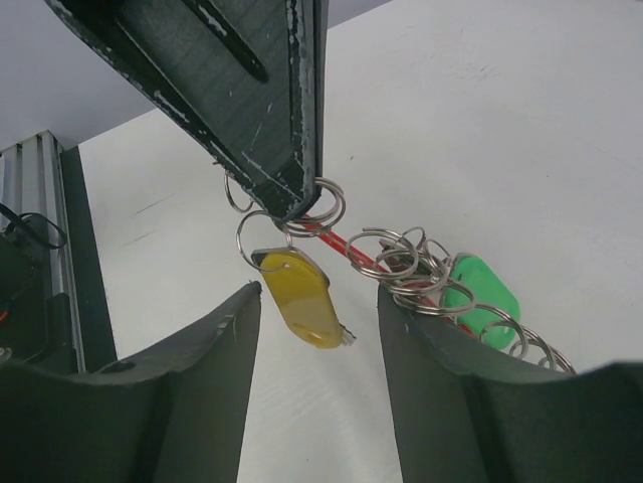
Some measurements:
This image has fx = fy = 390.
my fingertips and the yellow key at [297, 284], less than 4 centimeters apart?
Yes.
